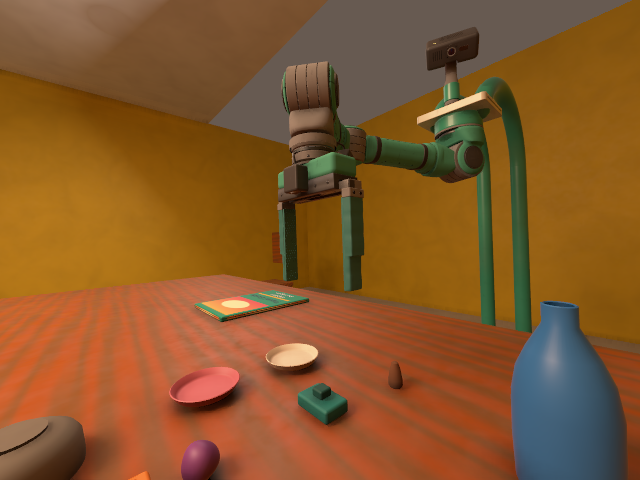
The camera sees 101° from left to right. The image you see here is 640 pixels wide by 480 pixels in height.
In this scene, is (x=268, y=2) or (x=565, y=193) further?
(x=565, y=193)

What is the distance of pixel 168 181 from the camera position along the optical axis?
393.7 cm

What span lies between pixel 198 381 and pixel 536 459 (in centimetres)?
44.0

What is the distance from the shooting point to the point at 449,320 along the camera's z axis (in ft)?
2.389

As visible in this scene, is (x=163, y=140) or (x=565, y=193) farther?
(x=163, y=140)

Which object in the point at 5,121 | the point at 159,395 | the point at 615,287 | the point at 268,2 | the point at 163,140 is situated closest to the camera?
the point at 159,395

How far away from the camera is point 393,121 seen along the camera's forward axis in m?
4.060

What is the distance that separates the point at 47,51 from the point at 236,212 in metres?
2.756

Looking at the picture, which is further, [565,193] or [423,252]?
[423,252]

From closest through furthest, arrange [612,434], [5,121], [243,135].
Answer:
[612,434], [5,121], [243,135]

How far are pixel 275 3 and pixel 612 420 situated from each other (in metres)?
2.967

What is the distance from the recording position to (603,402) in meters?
0.203

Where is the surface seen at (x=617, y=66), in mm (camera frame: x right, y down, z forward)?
(2670, -1557, 2349)

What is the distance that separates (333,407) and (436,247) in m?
3.631

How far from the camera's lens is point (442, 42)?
0.816 m

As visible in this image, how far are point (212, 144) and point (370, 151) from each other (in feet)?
14.203

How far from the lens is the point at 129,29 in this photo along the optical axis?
2.406 m

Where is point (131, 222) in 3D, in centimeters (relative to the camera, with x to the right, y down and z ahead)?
(-260.9, -24.2, 362.3)

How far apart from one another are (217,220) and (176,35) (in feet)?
8.319

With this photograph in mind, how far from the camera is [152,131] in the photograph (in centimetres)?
381.5

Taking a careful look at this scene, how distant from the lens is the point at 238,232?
15.262ft

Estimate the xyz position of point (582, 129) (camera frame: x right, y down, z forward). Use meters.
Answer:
(2.530, -1.065, 2.523)

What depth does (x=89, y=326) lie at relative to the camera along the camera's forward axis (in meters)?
0.778
